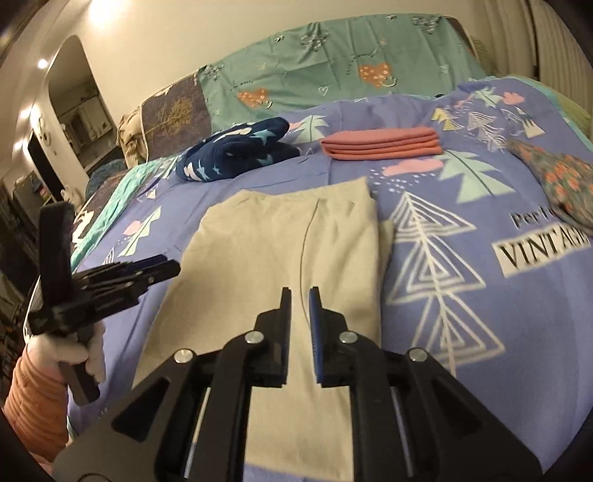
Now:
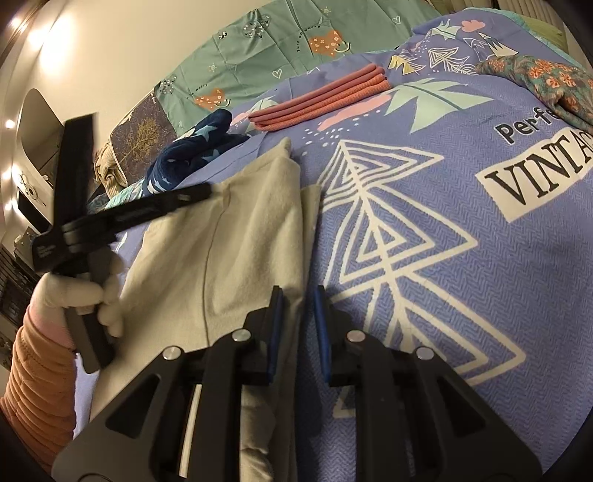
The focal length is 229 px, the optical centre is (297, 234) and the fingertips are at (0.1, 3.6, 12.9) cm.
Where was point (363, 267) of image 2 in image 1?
[423, 283]
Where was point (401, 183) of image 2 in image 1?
[448, 238]
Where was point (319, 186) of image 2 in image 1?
[391, 223]
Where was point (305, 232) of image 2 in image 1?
[381, 253]
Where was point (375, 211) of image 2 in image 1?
[431, 252]
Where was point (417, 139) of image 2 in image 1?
[460, 209]
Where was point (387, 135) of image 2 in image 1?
[440, 199]
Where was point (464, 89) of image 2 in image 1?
[497, 176]
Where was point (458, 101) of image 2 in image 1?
[491, 186]
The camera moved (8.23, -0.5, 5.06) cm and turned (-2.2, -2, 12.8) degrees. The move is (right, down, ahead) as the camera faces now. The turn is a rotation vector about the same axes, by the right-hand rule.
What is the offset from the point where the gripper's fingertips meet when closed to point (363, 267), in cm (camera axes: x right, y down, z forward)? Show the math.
Match in image 1: (423, 283)
Lens distortion: too large to triangulate
Depth by eye ~ 10.9 cm
Right of the camera ~ 3.3 cm
Down from the camera ~ 1.6 cm
From the fingertips = (right, down, depth) - fingertips = (3.3, 1.6, 10.9) - (0.1, 3.6, 12.9) = (3.2, -2.0, -2.0) cm
Is that point where the fingertips would close? no
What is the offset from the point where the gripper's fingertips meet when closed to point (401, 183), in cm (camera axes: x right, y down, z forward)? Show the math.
Match in image 1: (448, 238)
Lens distortion: too large to triangulate
Depth by eye ~ 12.3 cm
Right of the camera ~ 6.2 cm
Down from the camera ~ -3.0 cm
From the fingertips = (right, down, depth) - fingertips = (6.2, -3.0, 12.3) - (0.1, 3.6, 12.9) = (6.1, -6.6, -0.6) cm
Is that point where the fingertips would close? no
